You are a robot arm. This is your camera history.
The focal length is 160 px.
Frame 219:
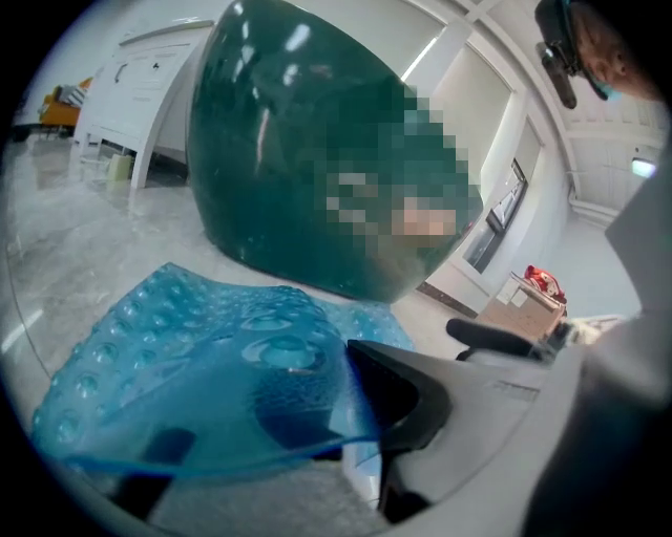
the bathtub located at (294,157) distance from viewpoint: 26.6 cm
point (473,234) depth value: 103.4 cm
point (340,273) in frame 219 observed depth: 45.5 cm
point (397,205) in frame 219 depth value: 35.5 cm
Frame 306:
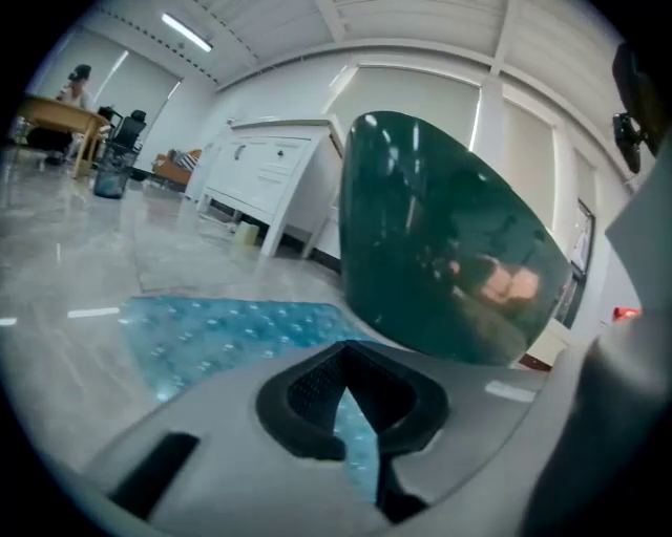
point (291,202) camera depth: 72.5 cm
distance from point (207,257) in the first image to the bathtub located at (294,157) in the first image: 31.9 cm
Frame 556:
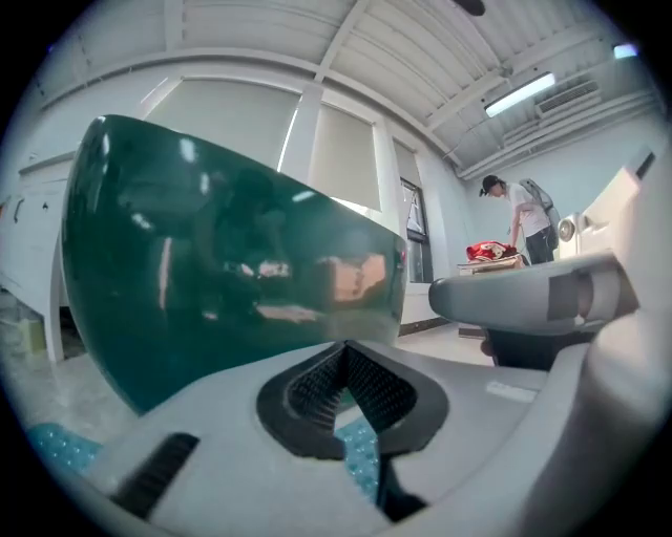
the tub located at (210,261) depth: 19.2 cm
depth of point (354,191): 137.6 cm
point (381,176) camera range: 153.2 cm
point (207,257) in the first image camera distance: 33.4 cm
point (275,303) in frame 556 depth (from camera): 24.9 cm
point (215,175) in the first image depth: 26.1 cm
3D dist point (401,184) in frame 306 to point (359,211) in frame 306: 13.9 cm
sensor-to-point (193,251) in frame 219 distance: 31.8 cm
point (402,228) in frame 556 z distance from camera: 132.7 cm
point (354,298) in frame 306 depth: 52.5 cm
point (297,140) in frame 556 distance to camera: 103.3 cm
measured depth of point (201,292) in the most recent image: 18.4 cm
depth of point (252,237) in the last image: 22.7 cm
